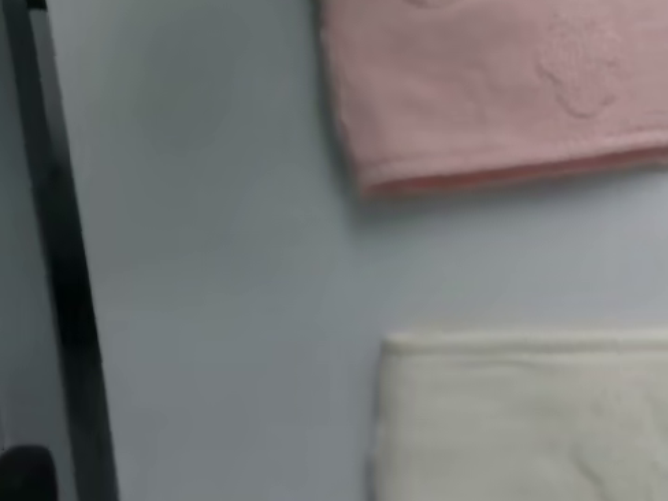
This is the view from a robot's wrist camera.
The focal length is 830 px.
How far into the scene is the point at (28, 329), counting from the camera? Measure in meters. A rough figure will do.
approx. 0.30 m
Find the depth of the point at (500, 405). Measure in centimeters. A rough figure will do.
approx. 26 cm
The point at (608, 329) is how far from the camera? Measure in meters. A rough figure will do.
approx. 0.27 m
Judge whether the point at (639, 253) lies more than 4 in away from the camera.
yes
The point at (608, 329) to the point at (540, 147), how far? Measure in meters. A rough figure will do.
approx. 0.06 m
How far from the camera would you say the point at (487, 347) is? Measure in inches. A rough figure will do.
approx. 10 in
